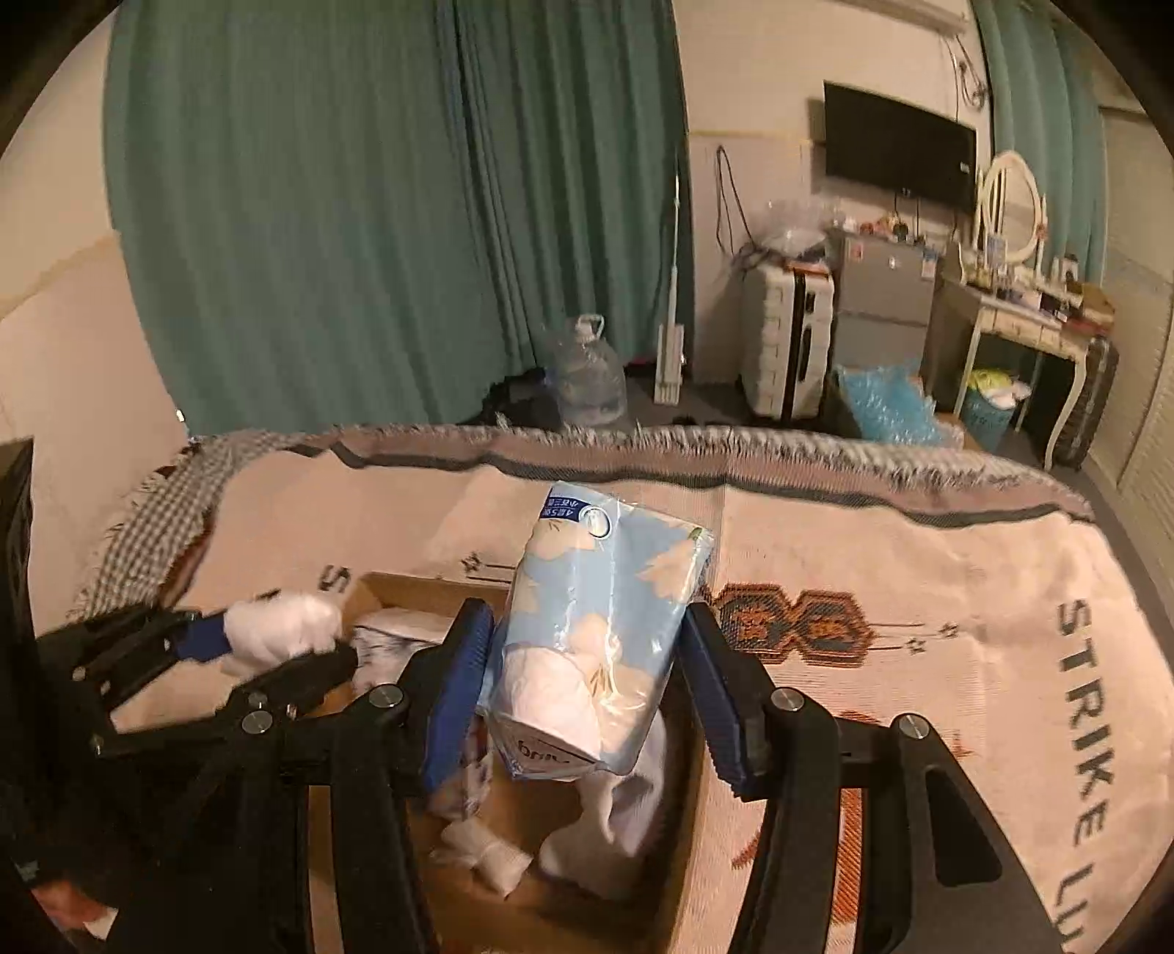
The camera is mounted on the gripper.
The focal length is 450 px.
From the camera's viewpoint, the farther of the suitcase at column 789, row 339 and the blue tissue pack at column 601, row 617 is the suitcase.
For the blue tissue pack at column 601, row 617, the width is 4.3 cm.
